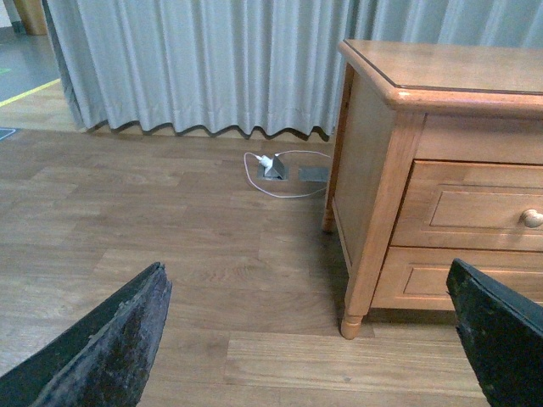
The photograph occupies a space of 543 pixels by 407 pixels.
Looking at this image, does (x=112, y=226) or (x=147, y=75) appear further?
(x=147, y=75)

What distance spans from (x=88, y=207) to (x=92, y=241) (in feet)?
0.579

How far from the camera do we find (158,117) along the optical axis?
1.531 meters

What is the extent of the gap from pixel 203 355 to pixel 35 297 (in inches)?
17.01

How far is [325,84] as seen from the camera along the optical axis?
4.711ft

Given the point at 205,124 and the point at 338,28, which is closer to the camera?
the point at 338,28

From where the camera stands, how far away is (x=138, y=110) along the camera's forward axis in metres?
1.479

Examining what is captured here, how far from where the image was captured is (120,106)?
1.499m

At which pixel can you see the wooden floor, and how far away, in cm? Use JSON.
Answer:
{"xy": [170, 253], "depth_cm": 90.4}

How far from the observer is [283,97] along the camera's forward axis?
1.476 metres

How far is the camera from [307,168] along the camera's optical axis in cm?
134.0

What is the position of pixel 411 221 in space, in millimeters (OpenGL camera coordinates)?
(209, -20, -504)

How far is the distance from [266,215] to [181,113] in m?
0.739

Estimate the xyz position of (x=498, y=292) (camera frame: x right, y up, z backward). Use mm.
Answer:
(55, -20, -81)

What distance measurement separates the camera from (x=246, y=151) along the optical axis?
1454 mm

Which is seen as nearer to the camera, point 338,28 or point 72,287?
point 72,287

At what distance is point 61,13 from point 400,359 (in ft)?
5.188

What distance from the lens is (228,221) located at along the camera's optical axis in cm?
102.9
